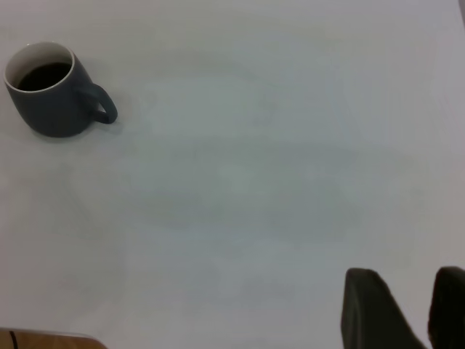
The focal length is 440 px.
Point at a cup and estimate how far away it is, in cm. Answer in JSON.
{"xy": [51, 109], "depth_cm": 52.4}
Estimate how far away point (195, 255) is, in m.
0.496
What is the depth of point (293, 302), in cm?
47.0
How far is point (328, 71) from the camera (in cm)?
63.3
